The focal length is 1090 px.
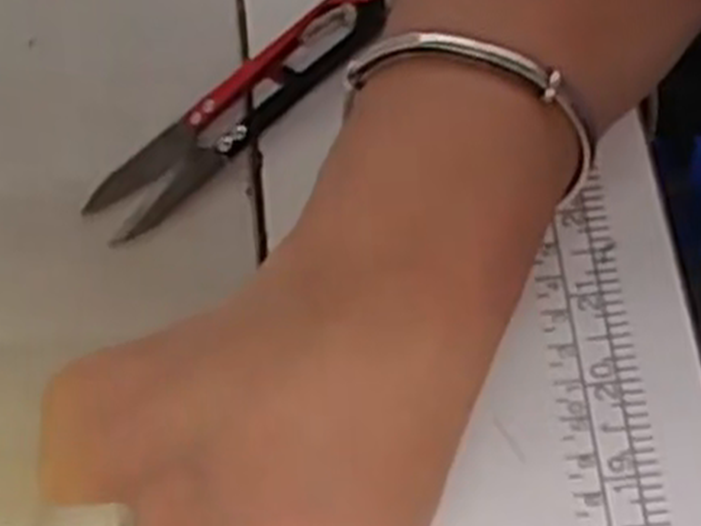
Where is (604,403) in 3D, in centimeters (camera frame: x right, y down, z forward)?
(6.6, 3.7, 28.3)

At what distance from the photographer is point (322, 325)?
0.759 feet

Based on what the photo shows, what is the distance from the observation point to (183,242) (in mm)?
309

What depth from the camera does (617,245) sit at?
302mm

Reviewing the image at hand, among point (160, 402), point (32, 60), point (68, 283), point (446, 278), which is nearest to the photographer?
point (160, 402)

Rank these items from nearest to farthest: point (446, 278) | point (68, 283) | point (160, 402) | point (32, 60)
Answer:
1. point (160, 402)
2. point (446, 278)
3. point (68, 283)
4. point (32, 60)

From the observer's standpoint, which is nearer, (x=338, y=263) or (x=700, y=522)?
(x=338, y=263)

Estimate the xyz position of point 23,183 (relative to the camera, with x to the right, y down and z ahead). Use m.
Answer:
(-0.097, -0.023, 0.322)

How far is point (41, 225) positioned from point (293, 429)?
13.2 cm

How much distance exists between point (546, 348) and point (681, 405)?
37mm

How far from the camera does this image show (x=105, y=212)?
12.13 inches

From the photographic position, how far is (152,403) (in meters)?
0.22

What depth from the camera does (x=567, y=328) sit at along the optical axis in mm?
292

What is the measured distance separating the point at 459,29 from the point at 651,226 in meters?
0.09

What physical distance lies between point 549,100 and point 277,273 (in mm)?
75

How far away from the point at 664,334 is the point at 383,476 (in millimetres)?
106

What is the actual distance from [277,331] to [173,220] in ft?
0.29

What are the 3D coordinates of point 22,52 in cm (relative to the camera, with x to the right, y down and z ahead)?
(-10.0, -6.4, 33.4)

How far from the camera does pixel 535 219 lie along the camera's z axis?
10.04 inches

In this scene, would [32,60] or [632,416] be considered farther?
[32,60]

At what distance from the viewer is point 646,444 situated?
278 millimetres

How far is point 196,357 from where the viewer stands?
0.23 metres

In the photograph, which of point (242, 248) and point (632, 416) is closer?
point (632, 416)
